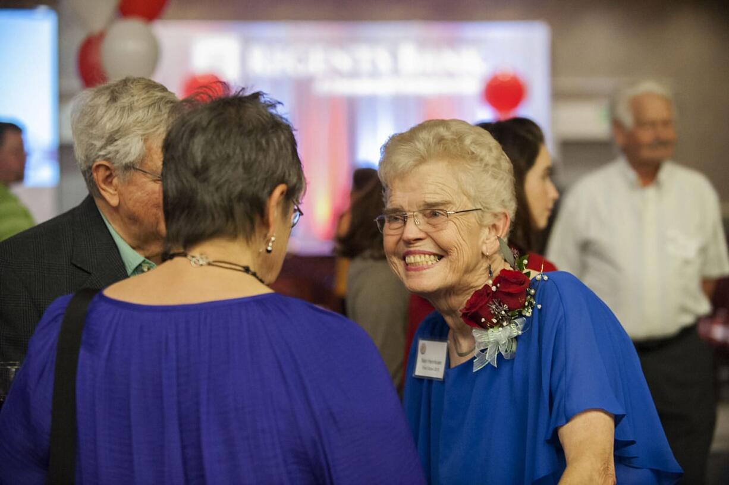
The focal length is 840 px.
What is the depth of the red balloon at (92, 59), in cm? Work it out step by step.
Edges: (89, 34), (92, 87)
Real span ≈ 32.1 cm
Span in the image = √((92 - 89)² + (87 - 34)²) = 53 px
Depth = focal length · real span / span in the image = 840 · 32.1 / 53 = 508.8 cm
